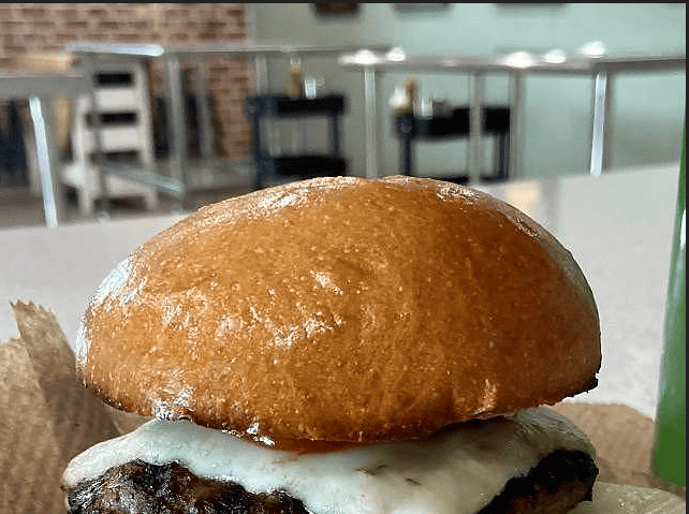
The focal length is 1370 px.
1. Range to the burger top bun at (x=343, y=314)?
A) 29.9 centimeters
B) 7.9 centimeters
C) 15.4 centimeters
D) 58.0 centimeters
A
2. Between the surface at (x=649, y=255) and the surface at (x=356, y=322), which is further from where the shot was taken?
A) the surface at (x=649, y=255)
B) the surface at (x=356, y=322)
A
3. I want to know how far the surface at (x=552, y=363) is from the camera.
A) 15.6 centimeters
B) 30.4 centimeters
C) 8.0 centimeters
B
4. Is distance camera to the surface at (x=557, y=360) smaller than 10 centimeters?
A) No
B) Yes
A
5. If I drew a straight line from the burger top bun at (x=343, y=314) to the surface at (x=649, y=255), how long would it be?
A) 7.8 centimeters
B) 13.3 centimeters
B
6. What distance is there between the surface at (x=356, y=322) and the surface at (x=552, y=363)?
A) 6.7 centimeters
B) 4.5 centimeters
B
